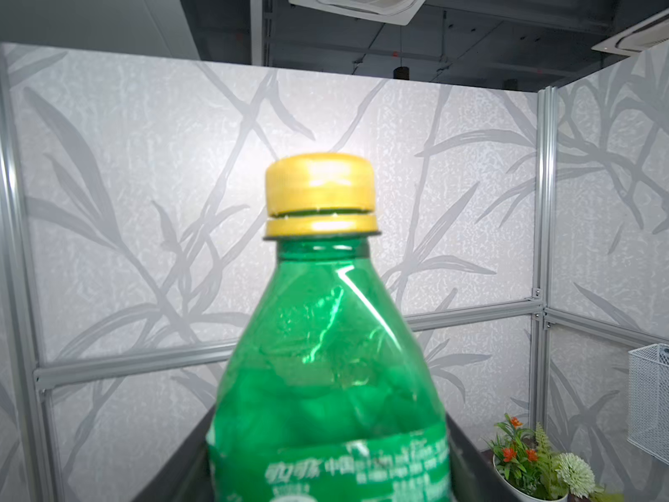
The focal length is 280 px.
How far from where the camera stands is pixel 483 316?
0.788 meters

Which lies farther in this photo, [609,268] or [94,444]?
[609,268]

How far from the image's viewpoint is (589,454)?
75.2cm

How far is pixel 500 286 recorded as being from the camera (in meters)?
0.814

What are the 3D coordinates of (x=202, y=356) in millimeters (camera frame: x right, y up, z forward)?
(-275, -205, 580)

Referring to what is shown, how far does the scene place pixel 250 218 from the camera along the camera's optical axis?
60.8 cm

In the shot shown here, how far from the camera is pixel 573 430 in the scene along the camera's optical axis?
0.784m

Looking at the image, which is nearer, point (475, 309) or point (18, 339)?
point (18, 339)

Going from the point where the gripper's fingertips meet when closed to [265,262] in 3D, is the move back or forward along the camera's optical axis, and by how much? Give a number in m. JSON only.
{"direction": "forward", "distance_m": 0.532}

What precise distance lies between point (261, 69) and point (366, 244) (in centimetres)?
63.6

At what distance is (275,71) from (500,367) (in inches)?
37.16

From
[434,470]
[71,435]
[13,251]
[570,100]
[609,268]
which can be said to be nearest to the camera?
[434,470]

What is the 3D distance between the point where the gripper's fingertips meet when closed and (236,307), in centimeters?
56.8

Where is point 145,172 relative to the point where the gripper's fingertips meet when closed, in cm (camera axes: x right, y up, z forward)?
(-36.9, 19.4, 44.9)

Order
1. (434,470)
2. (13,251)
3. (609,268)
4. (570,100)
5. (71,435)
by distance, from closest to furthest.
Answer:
(434,470)
(13,251)
(71,435)
(609,268)
(570,100)

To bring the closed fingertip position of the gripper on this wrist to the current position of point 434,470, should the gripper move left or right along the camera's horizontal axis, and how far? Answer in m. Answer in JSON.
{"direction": "right", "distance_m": 0.024}

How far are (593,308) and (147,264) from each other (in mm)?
1049

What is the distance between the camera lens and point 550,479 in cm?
56.9

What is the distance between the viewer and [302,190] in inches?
2.91

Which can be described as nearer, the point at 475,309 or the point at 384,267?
the point at 384,267

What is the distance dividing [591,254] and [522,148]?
1.008 feet

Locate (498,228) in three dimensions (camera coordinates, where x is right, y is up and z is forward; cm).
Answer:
(45.6, 5.8, 79.5)

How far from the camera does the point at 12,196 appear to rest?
0.475 m

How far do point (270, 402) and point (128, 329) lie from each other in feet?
2.132

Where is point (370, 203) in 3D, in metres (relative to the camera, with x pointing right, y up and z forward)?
(0.010, 0.013, 0.080)

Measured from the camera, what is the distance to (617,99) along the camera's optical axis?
0.653 meters

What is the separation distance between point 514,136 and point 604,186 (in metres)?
0.232
